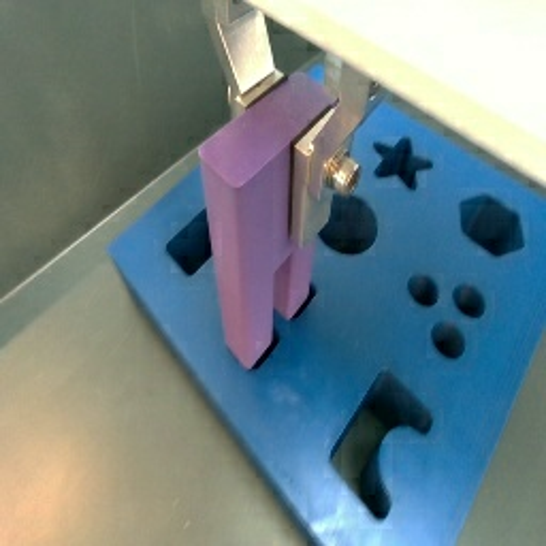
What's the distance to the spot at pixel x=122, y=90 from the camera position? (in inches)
Around 11.1 inches.
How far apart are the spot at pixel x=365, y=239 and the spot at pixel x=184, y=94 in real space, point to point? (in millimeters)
Around 203 millimeters.
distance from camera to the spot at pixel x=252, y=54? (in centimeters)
Around 12.1 centimeters.
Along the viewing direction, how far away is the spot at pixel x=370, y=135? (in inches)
Around 10.5 inches.
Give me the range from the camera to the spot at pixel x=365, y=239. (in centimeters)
Around 25.0 centimeters.
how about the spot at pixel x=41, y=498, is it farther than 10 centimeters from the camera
Yes.
